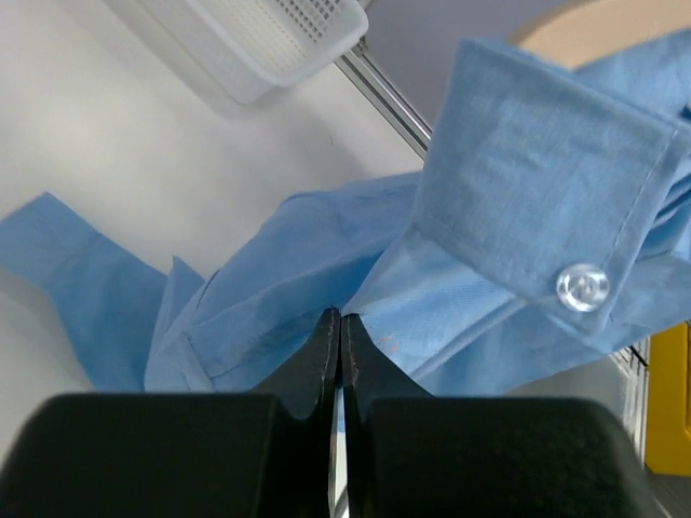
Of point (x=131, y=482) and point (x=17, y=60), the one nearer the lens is point (x=131, y=482).
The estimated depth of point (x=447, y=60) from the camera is 0.718 m.
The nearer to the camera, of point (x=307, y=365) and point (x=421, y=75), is point (x=307, y=365).
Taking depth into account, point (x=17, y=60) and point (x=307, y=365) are 0.533 m apart.
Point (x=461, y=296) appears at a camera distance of 0.157 m.
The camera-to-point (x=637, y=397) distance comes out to 0.921 m.
